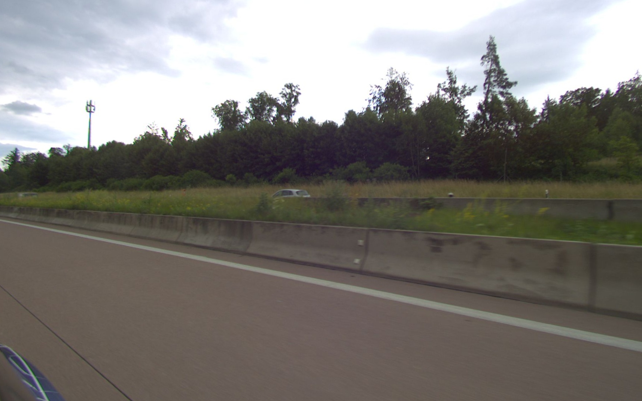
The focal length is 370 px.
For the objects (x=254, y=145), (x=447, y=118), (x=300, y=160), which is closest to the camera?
(x=447, y=118)

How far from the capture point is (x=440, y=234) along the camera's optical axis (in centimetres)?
604

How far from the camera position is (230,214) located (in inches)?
411

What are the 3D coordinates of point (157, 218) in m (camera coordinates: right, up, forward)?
(-5.51, -0.59, 12.75)

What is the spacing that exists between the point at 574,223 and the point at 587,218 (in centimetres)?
36

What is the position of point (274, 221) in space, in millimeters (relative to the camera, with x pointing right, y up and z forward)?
(-1130, -497, 9119)

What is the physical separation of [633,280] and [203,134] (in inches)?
3243

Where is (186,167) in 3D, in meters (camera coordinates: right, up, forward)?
(-28.32, 6.77, 79.17)

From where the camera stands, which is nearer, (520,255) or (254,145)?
(520,255)

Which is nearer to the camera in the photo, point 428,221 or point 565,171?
point 428,221

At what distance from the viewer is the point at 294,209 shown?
405 inches

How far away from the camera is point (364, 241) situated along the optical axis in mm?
6931

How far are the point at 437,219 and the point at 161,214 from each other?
32.0 ft

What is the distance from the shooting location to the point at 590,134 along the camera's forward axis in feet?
120

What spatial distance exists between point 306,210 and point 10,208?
97.4ft

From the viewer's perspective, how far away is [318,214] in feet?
28.0

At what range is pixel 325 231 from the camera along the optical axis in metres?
7.68

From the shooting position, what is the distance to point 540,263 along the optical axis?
502 cm

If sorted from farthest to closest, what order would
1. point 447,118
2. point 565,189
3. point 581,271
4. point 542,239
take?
point 447,118
point 565,189
point 542,239
point 581,271

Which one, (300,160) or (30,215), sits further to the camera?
(300,160)

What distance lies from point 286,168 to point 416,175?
74.1ft

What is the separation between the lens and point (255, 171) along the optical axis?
63.3m

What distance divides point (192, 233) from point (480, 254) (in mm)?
8402
